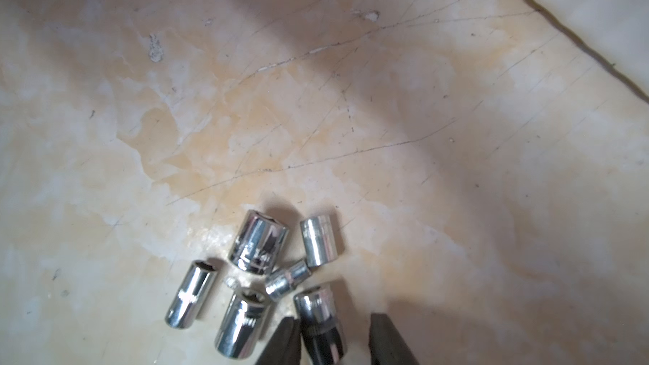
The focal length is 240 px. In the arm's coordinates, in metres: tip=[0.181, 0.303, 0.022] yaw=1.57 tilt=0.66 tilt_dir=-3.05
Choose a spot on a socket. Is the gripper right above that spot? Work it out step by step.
Socket: pixel (320, 333)
Spot straight below the gripper: (333, 332)
Error right in the picture: about -0.005 m
Error up in the picture: about 0.000 m
Picture right, in the arm's axes = (cos(yaw), sin(yaw)) = (cos(1.57), sin(1.57)) = (0.001, 1.000)
Picture up, in the arm's axes = (-sin(yaw), cos(yaw)) = (-1.000, 0.001)
Move = error right * picture right + error up * picture up = -0.005 * (0.001, 1.000) + 0.000 * (-1.000, 0.001) = (0.000, -0.005) m
Goal = tip + move = (0.181, 0.303) + (0.000, -0.005) = (0.181, 0.298) m
Length of the move = sqrt(0.000^2 + (-0.005)^2) = 0.005 m
Lined up (within 0.02 m)? 0.005 < 0.02, so yes
